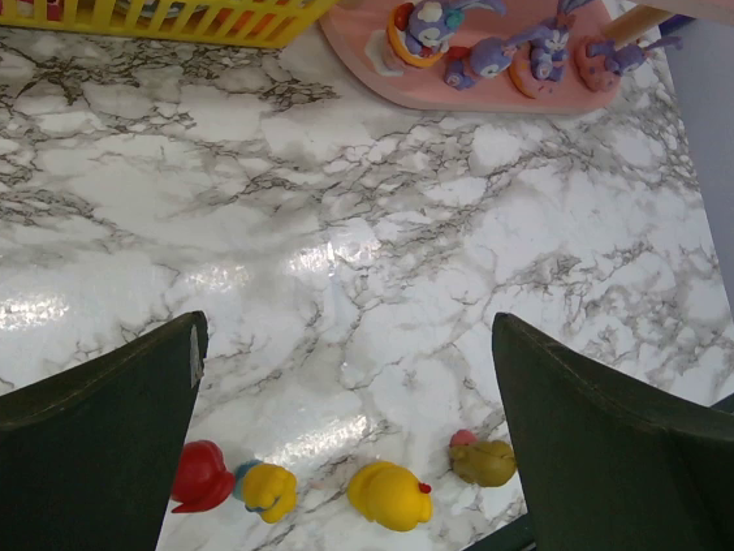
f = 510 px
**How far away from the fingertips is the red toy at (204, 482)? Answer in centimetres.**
Close to 17.6 centimetres.

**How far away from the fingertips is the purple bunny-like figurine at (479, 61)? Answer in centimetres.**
Close to 32.8 centimetres.

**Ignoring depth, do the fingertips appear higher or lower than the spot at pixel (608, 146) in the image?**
The fingertips are lower in the image.

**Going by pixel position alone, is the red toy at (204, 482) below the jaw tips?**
Yes.

